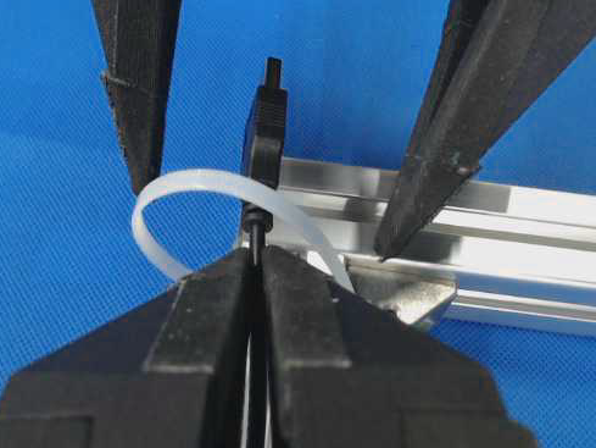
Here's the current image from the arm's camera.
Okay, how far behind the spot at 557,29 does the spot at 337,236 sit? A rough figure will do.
roughly 6 cm
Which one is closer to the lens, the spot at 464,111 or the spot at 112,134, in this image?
the spot at 464,111
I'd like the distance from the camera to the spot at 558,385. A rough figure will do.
roughly 20 cm
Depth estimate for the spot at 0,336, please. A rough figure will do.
roughly 20 cm
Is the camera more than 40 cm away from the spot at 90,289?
no
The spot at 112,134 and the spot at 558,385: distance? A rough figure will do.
roughly 14 cm
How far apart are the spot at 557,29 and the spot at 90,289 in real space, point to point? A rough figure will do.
roughly 13 cm
